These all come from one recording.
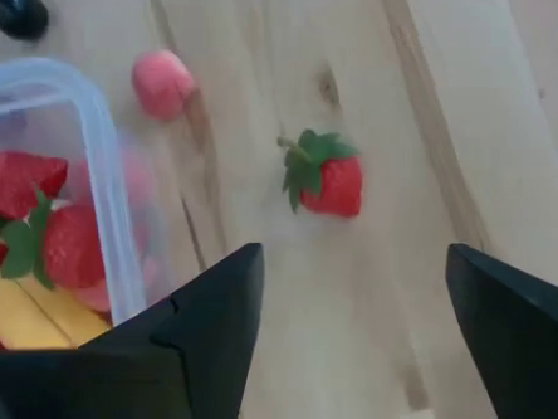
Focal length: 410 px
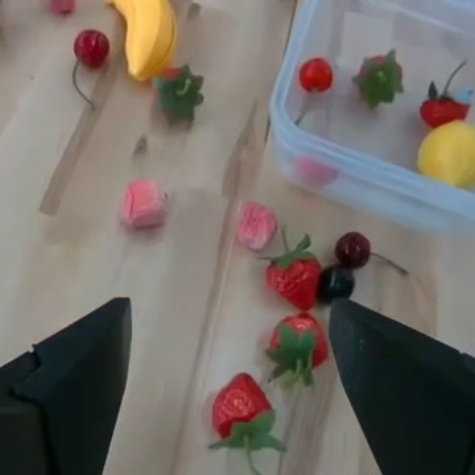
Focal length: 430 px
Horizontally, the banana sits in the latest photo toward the left.
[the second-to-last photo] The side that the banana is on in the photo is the left.
